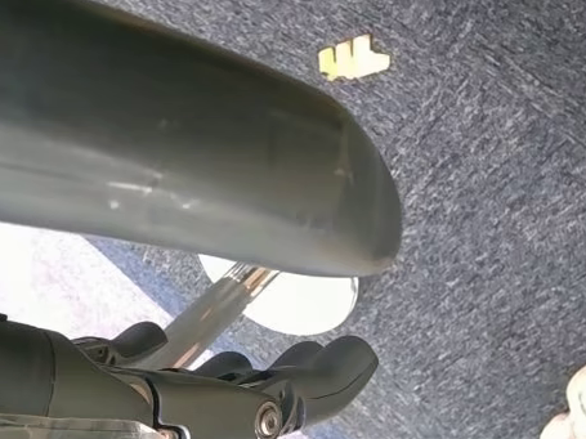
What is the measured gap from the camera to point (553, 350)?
33.48 inches

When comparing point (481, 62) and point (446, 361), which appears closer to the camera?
point (481, 62)

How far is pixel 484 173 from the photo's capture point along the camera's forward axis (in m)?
0.756

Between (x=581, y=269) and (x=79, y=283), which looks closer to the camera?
(x=581, y=269)

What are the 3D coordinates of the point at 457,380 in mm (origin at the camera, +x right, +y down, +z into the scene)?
(268, 266, 991)

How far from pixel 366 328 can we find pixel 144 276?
2.041 ft

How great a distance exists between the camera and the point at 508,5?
0.635 metres

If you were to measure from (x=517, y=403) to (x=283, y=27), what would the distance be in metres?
0.677

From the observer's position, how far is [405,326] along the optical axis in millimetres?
987

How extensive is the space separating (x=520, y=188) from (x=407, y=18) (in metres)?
0.249

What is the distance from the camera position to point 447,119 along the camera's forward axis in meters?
0.745

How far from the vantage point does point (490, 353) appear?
92.0 centimetres

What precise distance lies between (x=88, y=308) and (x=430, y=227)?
117.8 centimetres

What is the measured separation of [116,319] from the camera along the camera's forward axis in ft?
5.239

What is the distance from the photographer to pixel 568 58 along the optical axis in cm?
63.3

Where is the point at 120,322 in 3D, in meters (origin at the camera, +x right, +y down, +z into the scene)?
(-0.491, 0.293, 1.590)

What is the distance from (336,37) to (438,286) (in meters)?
0.399

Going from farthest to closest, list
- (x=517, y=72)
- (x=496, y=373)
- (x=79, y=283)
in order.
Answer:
(x=79, y=283) → (x=496, y=373) → (x=517, y=72)

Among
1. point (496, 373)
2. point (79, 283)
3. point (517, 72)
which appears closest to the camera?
point (517, 72)

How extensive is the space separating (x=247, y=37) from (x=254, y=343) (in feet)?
2.293

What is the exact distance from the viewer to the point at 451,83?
2.350ft

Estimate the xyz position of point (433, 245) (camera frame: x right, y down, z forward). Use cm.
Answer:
(19.9, 3.7, 86.4)
